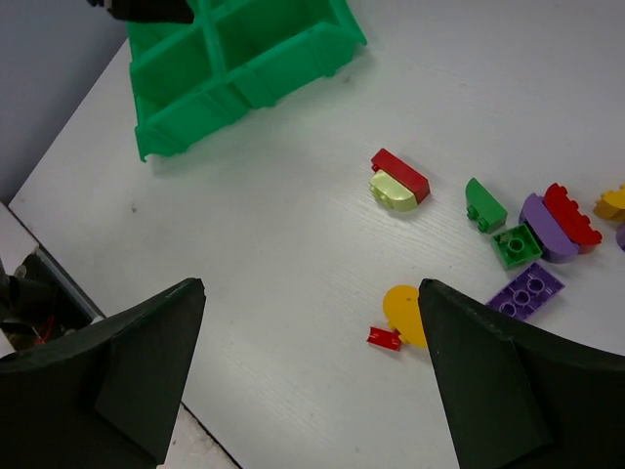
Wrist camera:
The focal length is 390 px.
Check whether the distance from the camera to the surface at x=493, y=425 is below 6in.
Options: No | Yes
Yes
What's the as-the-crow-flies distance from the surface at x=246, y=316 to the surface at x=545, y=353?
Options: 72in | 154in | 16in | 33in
16in
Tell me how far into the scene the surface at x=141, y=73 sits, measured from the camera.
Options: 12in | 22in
22in
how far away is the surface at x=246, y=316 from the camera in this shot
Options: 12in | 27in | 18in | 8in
18in
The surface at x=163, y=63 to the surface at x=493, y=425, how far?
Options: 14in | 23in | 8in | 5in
23in
